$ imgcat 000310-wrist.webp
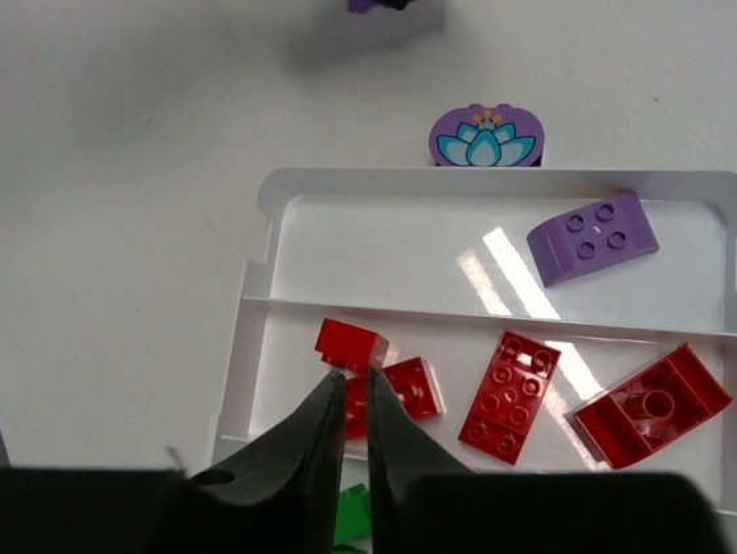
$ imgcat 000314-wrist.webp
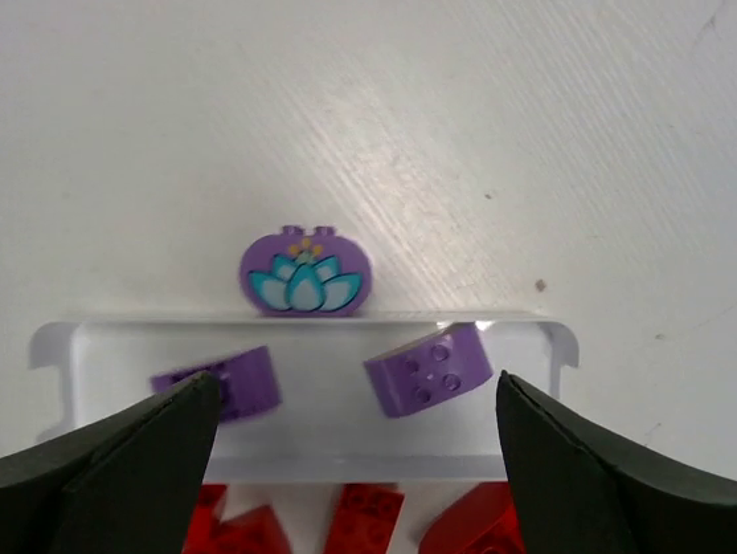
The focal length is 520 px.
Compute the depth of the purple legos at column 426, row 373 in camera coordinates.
10.3 in
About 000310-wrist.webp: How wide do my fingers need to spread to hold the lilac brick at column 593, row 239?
1.4 in
